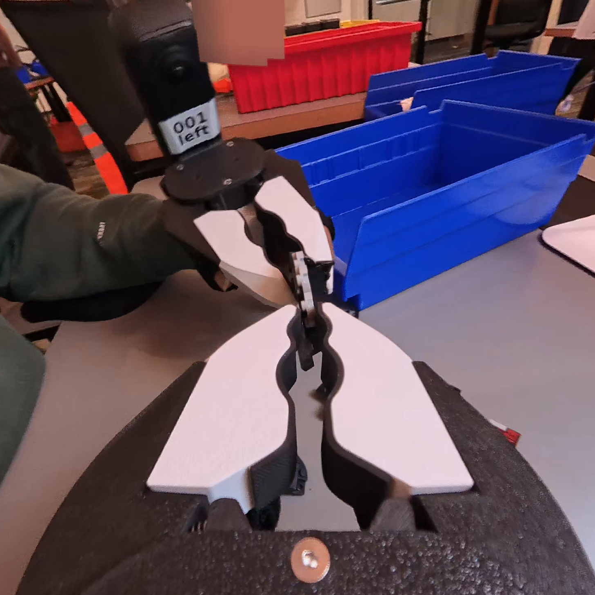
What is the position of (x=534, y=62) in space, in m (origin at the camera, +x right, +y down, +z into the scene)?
(0.437, -0.425, 0.630)

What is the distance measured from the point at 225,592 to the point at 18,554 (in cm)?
24.9

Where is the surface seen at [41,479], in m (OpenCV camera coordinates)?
(-0.182, 0.131, 0.230)

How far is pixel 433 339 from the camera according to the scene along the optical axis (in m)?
0.276

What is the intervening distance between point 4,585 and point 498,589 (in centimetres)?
27.2

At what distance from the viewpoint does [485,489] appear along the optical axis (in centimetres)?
5.8

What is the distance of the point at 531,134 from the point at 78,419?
531mm

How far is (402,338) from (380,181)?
0.280 m

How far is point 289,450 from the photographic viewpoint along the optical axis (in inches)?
2.69

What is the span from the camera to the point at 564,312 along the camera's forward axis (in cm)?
27.7

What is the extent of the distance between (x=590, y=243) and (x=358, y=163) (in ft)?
0.916

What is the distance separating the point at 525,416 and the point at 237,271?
0.213m

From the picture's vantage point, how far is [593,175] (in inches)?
18.23

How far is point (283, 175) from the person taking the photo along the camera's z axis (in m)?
0.232

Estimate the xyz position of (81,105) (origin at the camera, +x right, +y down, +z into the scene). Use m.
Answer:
(-0.577, -0.510, 0.971)

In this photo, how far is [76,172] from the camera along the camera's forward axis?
11.872 feet

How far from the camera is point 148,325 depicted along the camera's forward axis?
1.145 ft

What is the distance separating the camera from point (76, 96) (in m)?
0.963
